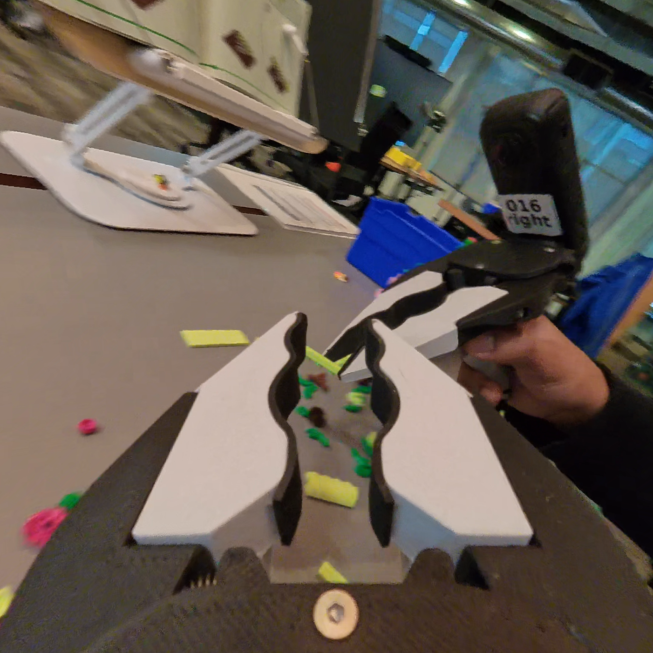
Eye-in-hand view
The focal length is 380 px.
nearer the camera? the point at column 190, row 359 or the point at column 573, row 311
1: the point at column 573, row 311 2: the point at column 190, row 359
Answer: 2
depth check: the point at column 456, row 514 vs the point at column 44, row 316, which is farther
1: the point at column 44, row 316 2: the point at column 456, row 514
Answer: 1
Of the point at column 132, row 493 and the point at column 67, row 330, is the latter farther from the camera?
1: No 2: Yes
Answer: 2
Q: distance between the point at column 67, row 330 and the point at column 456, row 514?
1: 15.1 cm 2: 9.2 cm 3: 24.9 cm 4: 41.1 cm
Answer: 3
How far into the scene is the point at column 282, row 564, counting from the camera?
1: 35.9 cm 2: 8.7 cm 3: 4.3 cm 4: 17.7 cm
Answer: 4
